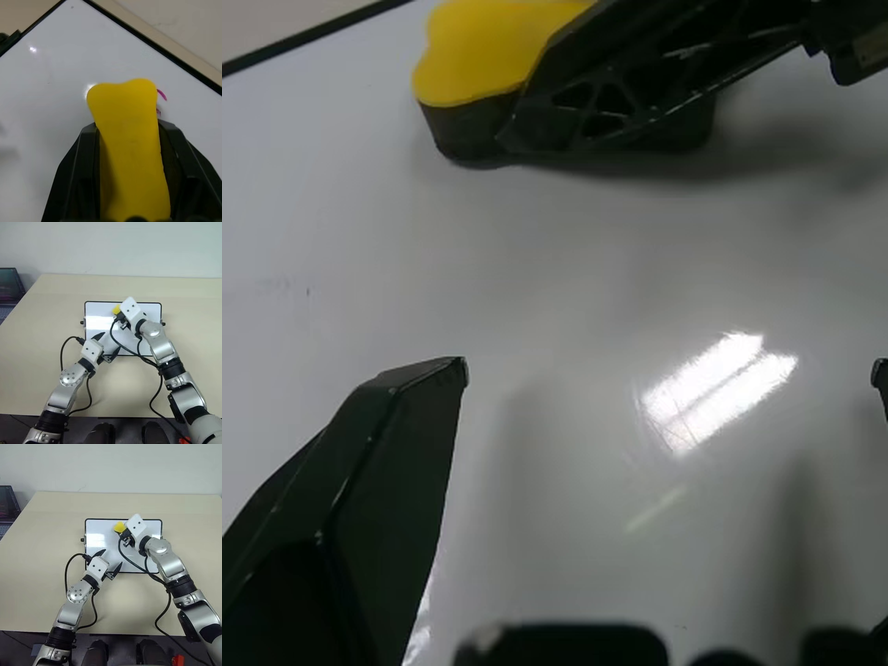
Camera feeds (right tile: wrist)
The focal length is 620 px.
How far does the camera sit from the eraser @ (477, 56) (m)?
Its depth is about 0.143 metres.
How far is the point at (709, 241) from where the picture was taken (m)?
It's roughly 0.146 metres from the lens.
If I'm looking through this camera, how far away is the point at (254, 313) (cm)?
14.4 centimetres or so.
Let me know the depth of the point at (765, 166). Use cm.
15.3 centimetres or so.
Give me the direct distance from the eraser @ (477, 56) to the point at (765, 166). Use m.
Somewhere around 0.075 metres.
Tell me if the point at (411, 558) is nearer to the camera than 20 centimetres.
Yep
